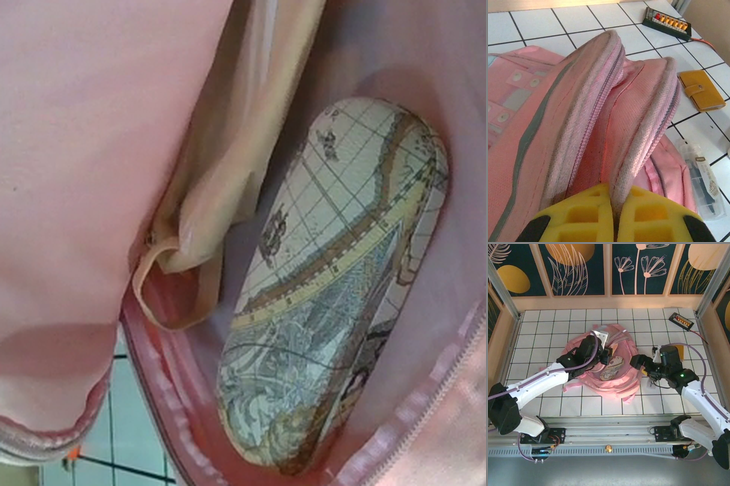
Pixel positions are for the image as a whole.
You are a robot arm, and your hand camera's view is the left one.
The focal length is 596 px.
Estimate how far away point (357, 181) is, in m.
0.206
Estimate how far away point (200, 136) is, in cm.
26.0
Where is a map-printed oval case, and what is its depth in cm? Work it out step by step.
Position in the image: (331, 282)
Endpoints: (262, 465), (393, 106)
Apparent size = √((393 − 262)² + (465 − 106)²) = 382 px
True size ≈ 14.9 cm
Depth = focal length × true size / apparent size = 596 × 14.9 / 382 = 23.2 cm
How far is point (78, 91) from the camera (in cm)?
19.5
